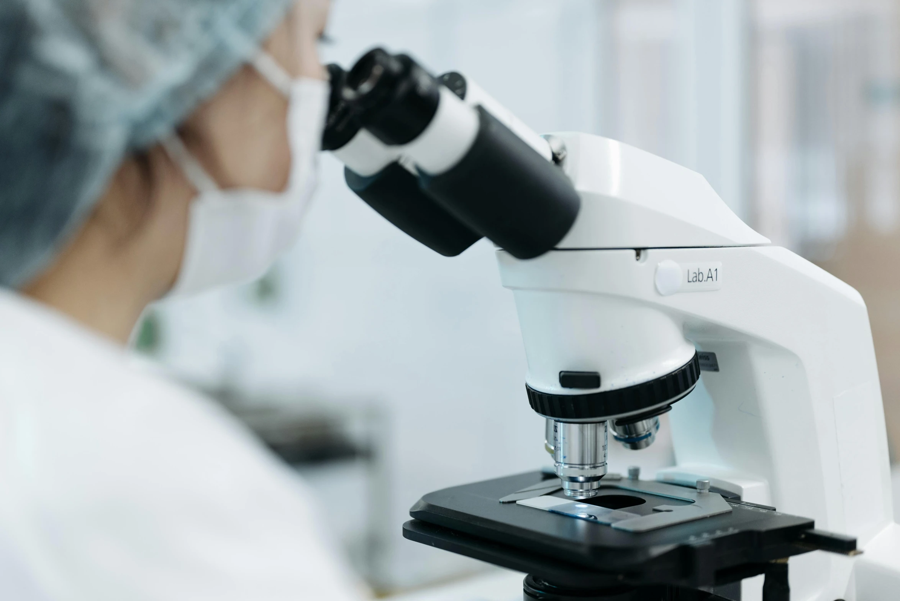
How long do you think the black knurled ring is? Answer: I'd say 8.9 centimetres.
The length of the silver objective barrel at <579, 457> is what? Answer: Somewhere around 4.1 centimetres.
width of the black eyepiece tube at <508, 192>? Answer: 4.7 centimetres or so.
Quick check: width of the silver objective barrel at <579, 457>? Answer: Approximately 2.9 centimetres.
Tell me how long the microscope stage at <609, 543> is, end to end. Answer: My estimate is 23.3 centimetres.
